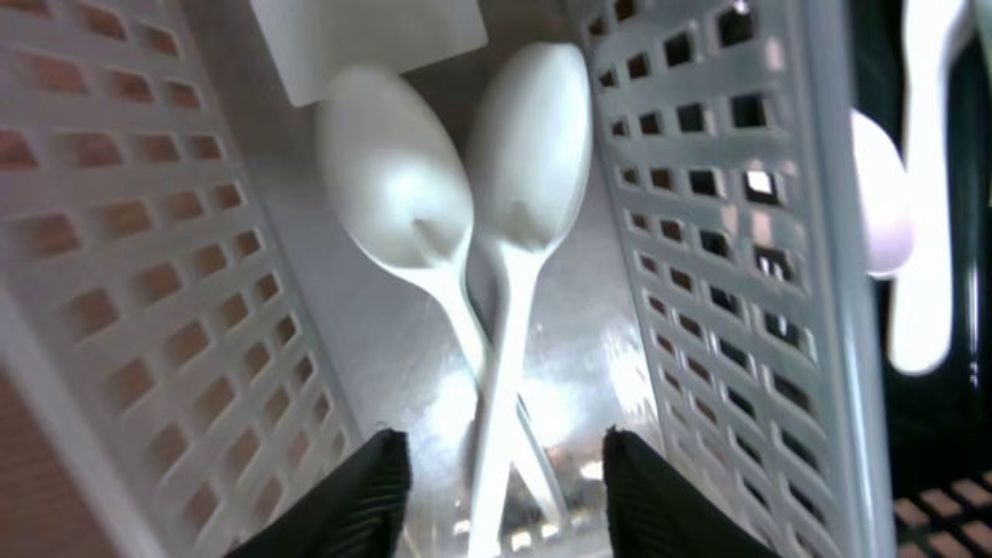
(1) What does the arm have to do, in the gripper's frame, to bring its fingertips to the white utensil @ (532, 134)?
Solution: Right: 0.8 cm; up: 4.7 cm; forward: 7.0 cm
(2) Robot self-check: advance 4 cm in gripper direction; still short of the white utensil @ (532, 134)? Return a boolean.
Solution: True
